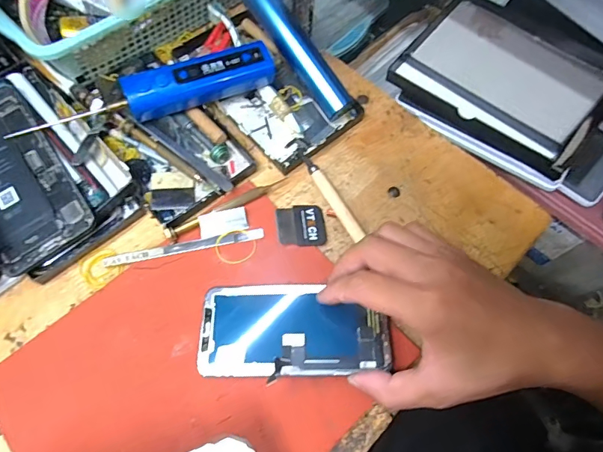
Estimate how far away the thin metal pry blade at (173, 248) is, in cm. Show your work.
Edge pixels: (102, 262), (264, 232)
True span ≈ 13.5 cm
Span in the image = sqrt((264 - 102)^2 + (262 - 232)^2) = 165 px
Focal length ≈ 420 px
Depth = focal length * true span / span in the image = 420 * 13.5 / 165 = 34.4 cm
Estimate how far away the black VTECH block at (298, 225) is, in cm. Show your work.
Edge pixels: (276, 226), (325, 226)
True span ≈ 4.2 cm
Span in the image = 325 - 276 = 49 px
Depth = focal length * true span / span in the image = 420 * 4.2 / 49 = 36.0 cm
